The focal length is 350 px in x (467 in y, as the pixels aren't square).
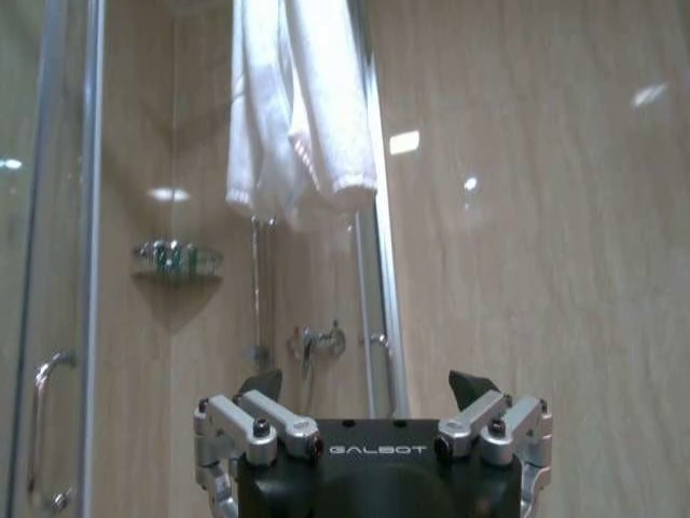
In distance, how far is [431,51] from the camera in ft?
4.504

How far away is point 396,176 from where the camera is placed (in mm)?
1307

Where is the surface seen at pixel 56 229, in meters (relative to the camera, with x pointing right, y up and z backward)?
(-0.426, 0.037, -0.503)

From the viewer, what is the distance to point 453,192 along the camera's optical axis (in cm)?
126.0

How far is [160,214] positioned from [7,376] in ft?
3.141

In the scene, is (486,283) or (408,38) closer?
(486,283)

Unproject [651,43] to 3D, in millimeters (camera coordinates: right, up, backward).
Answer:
(1066, 583, -1249)

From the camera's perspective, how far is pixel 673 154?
117.1 cm

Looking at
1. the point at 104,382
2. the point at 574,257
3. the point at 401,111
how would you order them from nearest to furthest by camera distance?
the point at 104,382, the point at 574,257, the point at 401,111

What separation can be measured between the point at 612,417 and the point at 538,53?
971 millimetres

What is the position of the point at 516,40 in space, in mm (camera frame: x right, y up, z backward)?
(629, 632, -1327)

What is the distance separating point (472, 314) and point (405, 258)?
0.265 metres

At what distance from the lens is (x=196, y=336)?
1.303 meters

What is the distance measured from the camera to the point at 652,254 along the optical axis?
3.688 feet

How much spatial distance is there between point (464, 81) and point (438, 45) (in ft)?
0.509

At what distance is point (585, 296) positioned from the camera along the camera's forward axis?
1.129m

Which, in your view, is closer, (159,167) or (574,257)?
(574,257)

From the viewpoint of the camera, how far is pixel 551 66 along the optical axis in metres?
1.290

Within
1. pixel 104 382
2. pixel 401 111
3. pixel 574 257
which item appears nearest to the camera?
pixel 104 382

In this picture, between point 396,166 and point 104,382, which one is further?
point 396,166

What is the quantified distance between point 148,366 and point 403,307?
899 mm

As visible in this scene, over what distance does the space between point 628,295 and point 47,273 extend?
57.06 inches

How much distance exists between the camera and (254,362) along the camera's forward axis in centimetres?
124.4
